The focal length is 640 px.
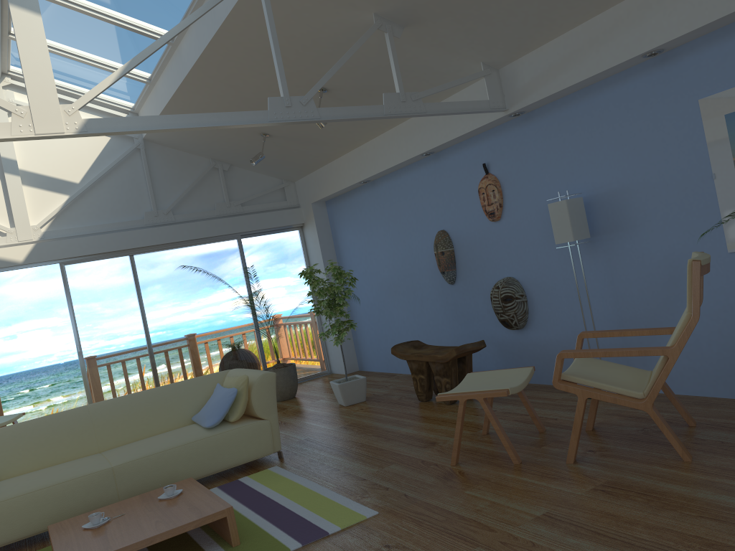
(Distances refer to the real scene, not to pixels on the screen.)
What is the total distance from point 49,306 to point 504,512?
12.0 metres

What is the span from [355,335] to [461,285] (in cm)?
233

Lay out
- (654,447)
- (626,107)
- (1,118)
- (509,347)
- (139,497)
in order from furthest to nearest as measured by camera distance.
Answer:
(1,118) → (509,347) → (626,107) → (139,497) → (654,447)

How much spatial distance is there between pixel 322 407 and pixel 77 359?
8.52 m

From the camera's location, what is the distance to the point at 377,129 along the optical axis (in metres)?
6.30

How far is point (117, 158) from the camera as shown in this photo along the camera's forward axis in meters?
7.23

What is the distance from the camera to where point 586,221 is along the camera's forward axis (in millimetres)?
4587

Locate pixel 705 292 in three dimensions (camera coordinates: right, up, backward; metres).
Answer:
(2.13, -0.11, -4.00)

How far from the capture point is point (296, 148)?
7.11 m

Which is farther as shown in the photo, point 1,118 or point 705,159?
point 1,118

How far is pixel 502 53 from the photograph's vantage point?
466cm

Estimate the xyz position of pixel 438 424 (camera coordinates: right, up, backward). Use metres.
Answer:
(0.53, -1.11, -4.76)

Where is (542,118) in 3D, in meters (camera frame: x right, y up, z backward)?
(1.34, 1.20, -4.87)

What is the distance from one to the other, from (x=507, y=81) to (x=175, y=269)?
14.6 ft

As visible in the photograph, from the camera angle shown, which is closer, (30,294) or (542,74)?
(542,74)

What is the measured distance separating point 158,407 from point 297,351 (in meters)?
3.40

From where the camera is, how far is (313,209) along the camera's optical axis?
8.02 m

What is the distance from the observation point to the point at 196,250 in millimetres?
7607

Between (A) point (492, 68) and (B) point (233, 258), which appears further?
(B) point (233, 258)

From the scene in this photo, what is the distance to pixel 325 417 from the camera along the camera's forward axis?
5763 mm

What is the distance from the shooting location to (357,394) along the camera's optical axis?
6.09 meters

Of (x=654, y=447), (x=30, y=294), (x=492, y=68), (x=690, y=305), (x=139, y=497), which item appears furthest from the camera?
(x=30, y=294)

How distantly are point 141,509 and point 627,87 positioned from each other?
155 inches
